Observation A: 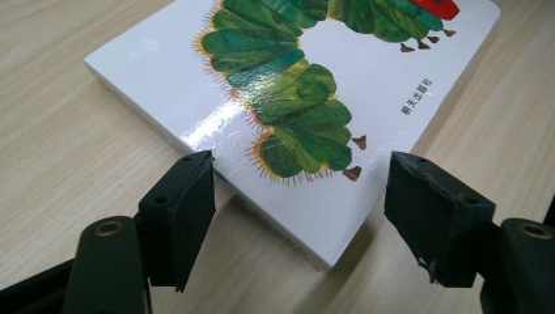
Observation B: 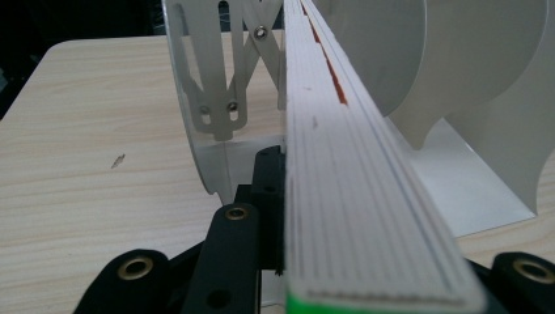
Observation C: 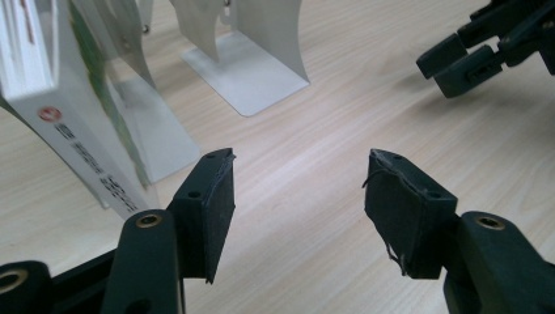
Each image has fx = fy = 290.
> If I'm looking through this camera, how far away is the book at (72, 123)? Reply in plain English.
Close to 11.1 centimetres.
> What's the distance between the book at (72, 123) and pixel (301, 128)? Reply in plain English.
roughly 18.5 centimetres
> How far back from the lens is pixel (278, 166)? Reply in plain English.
23.7 centimetres.
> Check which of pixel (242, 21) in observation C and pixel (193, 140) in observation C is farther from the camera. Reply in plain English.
My answer is pixel (242, 21) in observation C.
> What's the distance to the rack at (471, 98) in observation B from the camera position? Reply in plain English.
Approximately 17.2 centimetres.
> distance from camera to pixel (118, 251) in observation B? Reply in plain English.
18.4 centimetres from the camera.
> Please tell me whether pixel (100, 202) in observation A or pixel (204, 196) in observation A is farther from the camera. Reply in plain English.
Looks like pixel (100, 202) in observation A.
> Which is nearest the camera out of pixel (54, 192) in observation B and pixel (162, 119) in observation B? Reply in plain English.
It's pixel (54, 192) in observation B.
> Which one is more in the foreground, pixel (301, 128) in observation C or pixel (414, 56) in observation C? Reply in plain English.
The nearer one is pixel (301, 128) in observation C.
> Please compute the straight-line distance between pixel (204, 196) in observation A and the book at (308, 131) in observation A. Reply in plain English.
Just about 4.3 centimetres.
